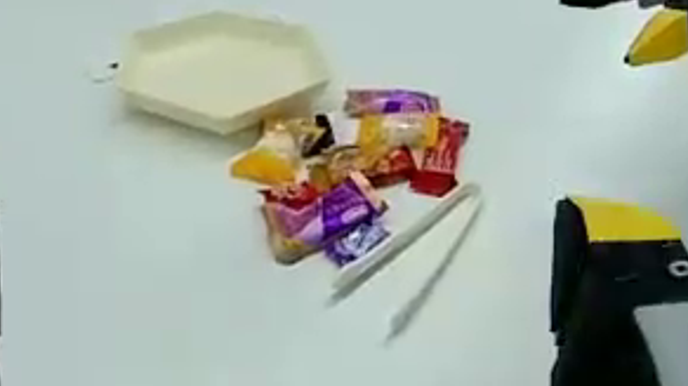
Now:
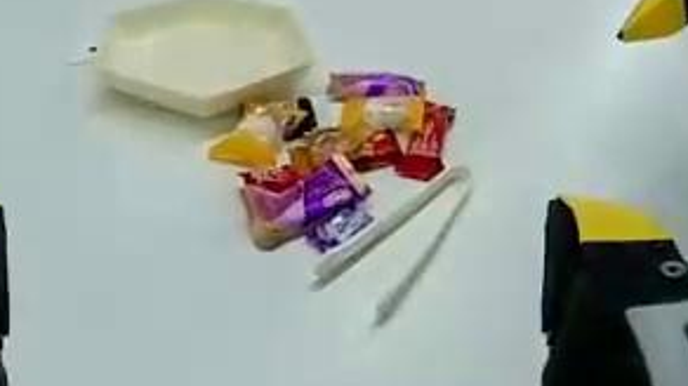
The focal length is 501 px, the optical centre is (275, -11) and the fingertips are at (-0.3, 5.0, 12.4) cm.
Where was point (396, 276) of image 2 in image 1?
[411, 289]
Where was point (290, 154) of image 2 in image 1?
[309, 170]
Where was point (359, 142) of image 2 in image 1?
[375, 159]
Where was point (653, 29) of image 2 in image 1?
[659, 52]
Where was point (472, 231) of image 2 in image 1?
[484, 245]
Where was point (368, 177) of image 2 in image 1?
[384, 193]
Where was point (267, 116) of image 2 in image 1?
[286, 133]
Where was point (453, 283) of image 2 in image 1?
[466, 295]
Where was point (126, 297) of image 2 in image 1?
[148, 311]
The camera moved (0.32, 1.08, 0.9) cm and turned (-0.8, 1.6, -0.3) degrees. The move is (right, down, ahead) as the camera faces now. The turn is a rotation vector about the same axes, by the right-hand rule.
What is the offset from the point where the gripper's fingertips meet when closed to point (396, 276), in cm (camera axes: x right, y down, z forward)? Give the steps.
Same point in image 1: (411, 289)
Lens distortion: too large to triangulate
Estimated depth ≈ 24.8 cm
Right of the camera ≈ 7.0 cm
Down from the camera ≈ 16.5 cm
From the fingertips = (right, down, depth) − fingertips = (7.0, 16.5, 24.8) − (-0.3, 5.0, 12.4) = (7.3, 11.5, 12.4) cm
Would the fingertips close on that exact spot? no
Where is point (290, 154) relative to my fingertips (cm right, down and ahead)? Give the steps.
Same point in image 1: (309, 170)
Lens distortion: small
Corrected for the turn = (309, 170) rotated by (0.8, -1.6, 0.3) degrees = (294, 162)
Disparity in y = 162 − 154 = 8 px, too small to triangulate
Estimated depth ≈ 34.9 cm
Right of the camera ≈ 1.1 cm
Down from the camera ≈ 11.9 cm
From the fingertips = (right, down, depth) − fingertips = (1.1, 11.9, 34.9) − (-0.3, 5.0, 12.4) = (1.4, 6.9, 22.5) cm
Would the fingertips close on that exact spot? no
